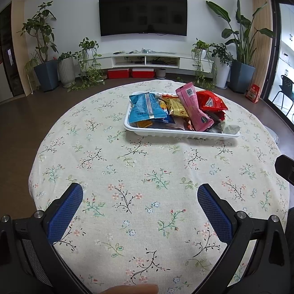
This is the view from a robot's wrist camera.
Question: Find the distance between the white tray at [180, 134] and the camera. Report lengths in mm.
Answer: Roughly 282 mm

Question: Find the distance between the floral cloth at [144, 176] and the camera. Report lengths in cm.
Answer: Roughly 23.7 cm

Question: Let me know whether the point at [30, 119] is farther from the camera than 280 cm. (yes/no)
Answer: No

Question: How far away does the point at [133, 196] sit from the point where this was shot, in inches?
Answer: Roughly 8.2 in

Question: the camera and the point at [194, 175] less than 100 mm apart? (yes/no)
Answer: No

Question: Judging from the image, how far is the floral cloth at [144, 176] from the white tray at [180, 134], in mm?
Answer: Roughly 116 mm

